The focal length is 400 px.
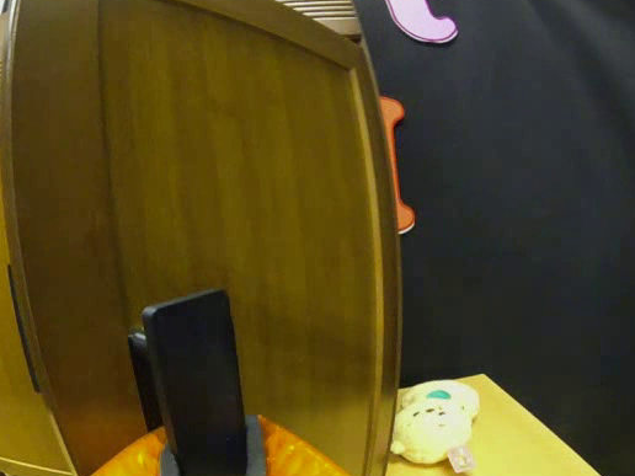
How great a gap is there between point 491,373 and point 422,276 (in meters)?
0.317

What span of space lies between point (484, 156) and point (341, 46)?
591 mm

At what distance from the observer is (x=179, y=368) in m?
0.100

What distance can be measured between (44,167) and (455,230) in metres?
0.755

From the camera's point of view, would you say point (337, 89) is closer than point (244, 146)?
No

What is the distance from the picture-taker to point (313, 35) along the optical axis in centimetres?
23.0

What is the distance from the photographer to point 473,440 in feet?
1.757

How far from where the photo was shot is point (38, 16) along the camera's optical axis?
0.283ft

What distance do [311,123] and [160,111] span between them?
104mm

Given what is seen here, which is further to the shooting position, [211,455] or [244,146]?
[244,146]

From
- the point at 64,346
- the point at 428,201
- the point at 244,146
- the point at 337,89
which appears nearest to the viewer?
the point at 64,346

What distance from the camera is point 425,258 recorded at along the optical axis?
760 millimetres

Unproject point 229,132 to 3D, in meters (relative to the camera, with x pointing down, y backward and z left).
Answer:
(-0.054, -0.168, 0.037)

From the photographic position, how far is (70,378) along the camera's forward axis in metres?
0.097

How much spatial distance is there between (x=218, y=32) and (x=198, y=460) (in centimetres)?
20.4

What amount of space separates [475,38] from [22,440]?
114.9cm

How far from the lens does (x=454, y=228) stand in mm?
757

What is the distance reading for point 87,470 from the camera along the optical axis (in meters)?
0.095

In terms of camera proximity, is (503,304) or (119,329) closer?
(119,329)

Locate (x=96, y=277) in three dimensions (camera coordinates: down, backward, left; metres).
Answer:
(0.014, -0.110, 0.069)

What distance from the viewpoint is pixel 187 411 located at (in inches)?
3.92

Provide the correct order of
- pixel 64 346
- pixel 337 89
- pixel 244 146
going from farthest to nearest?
1. pixel 337 89
2. pixel 244 146
3. pixel 64 346

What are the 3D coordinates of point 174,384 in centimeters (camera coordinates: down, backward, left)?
(4.7, -9.7, 3.8)
